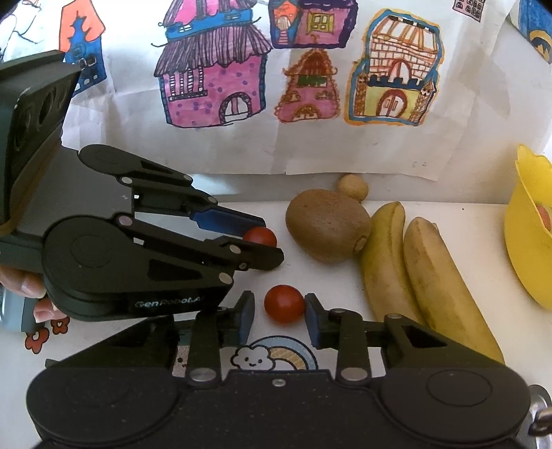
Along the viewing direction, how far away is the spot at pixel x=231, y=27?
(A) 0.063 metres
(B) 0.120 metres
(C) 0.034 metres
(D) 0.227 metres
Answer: B
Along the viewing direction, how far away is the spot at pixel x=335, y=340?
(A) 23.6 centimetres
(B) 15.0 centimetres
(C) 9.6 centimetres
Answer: C
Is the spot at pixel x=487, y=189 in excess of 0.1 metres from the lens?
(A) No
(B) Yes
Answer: B
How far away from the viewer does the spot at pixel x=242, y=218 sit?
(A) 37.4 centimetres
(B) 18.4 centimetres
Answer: B
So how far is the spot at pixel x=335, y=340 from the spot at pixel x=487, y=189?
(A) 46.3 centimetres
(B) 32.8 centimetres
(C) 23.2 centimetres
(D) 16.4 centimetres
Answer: B
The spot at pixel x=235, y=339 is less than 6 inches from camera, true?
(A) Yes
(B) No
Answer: A
